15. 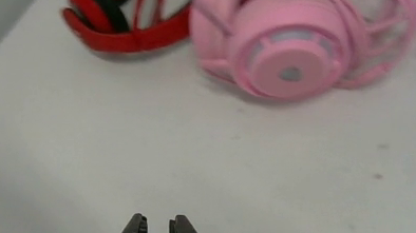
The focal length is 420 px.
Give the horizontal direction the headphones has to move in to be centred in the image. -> Left.
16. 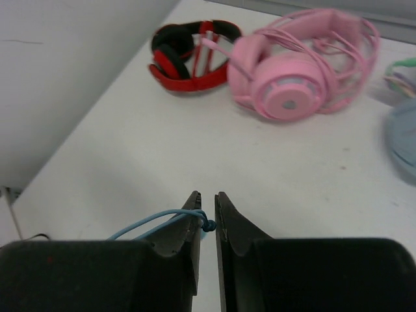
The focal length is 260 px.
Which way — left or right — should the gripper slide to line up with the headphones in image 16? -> Right.
